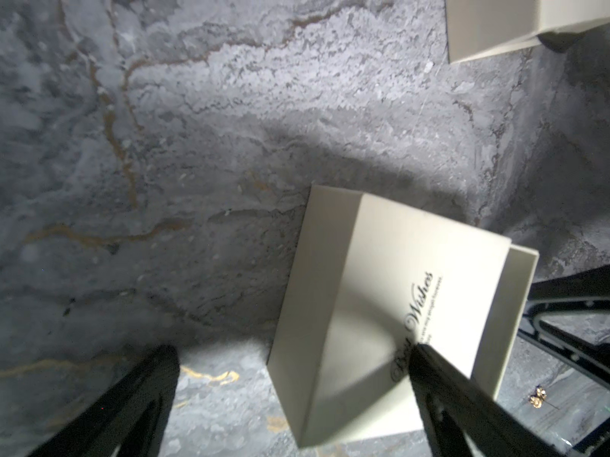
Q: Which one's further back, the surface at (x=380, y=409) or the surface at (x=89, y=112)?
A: the surface at (x=380, y=409)
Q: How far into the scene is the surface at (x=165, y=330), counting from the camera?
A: 9 centimeters
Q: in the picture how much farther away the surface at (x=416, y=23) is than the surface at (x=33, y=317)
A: 3 centimeters
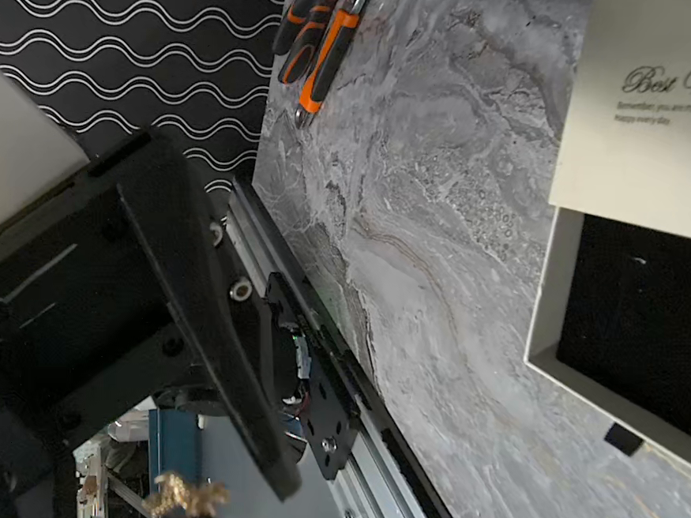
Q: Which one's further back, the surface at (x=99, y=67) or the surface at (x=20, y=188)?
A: the surface at (x=99, y=67)
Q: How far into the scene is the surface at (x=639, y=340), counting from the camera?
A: 23 centimeters
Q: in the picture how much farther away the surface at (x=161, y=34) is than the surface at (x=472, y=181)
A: 26 centimeters
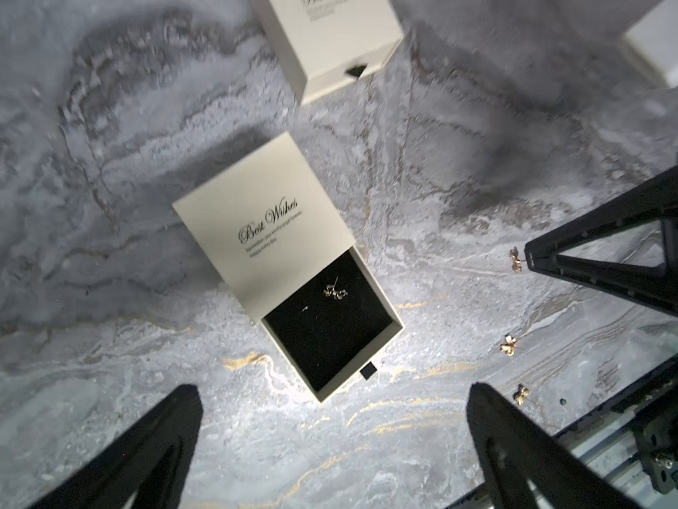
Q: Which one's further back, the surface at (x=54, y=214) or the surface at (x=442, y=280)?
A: the surface at (x=442, y=280)
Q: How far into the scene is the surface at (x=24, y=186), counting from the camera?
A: 17 centimeters
